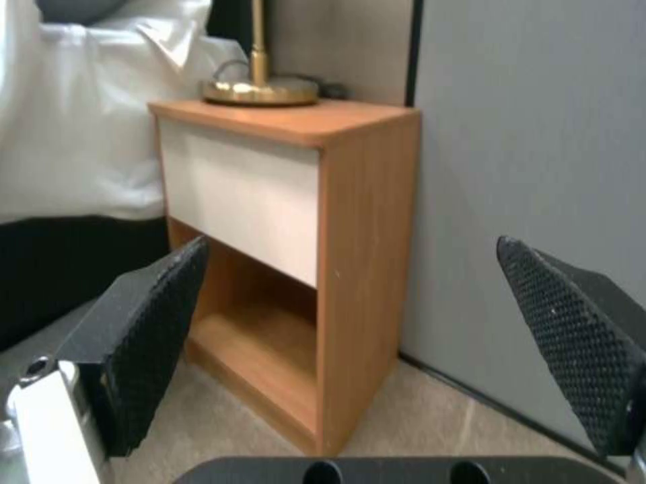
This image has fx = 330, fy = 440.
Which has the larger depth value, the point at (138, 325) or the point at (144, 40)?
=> The point at (144, 40)
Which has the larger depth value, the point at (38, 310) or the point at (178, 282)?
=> The point at (38, 310)
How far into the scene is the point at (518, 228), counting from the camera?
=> Approx. 57.8 cm
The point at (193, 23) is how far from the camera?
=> Approx. 63.5 cm
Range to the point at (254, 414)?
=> Approx. 66.0 cm
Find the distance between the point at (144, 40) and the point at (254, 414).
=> Approx. 56.2 cm
